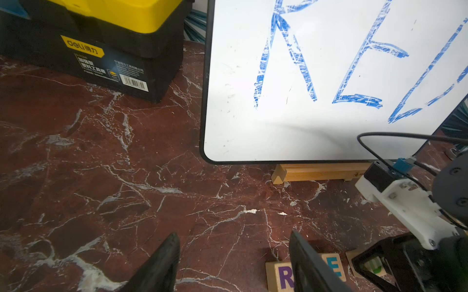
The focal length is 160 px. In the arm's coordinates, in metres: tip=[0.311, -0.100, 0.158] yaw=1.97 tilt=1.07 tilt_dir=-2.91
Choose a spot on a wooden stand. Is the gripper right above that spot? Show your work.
Wooden stand: at (317, 171)
Going straight down, the gripper lands at: (202, 250)
Offset right in the image ≈ 0.154 m
Offset up in the image ≈ 0.092 m
Image right, in the arm's axes = (cos(yaw), sin(yaw)) = (cos(1.97), sin(1.97)) = (-0.389, 0.921)
Image up, in the arm's axes = (-sin(yaw), cos(yaw)) = (-0.921, -0.389)
Move = offset right × image right + offset up × image up = 0.154 × (-0.389, 0.921) + 0.092 × (-0.921, -0.389) = (-0.145, 0.106) m
New position = tip + move = (0.311, -0.100) + (-0.145, 0.106) = (0.166, 0.006) m
Distance to move = √((-0.145)² + 0.106²) = 0.180 m
Lined up (within 0.02 m)? 0.180 ≥ 0.02, so no
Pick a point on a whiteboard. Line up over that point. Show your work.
Whiteboard: at (320, 71)
Going straight down, the gripper lands at: (202, 250)
Offset right in the image ≈ 0.096 m
Offset up in the image ≈ 0.156 m
Image right, in the arm's axes = (cos(yaw), sin(yaw)) = (cos(1.97), sin(1.97)) = (-0.389, 0.921)
Image up, in the arm's axes = (-sin(yaw), cos(yaw)) = (-0.921, -0.389)
Move = offset right × image right + offset up × image up = 0.096 × (-0.389, 0.921) + 0.156 × (-0.921, -0.389) = (-0.181, 0.028) m
New position = tip + move = (0.311, -0.100) + (-0.181, 0.028) = (0.130, -0.072) m
Distance to move = √((-0.181)² + 0.028²) = 0.183 m
Already lined up (within 0.02 m)? 0.183 ≥ 0.02, so no
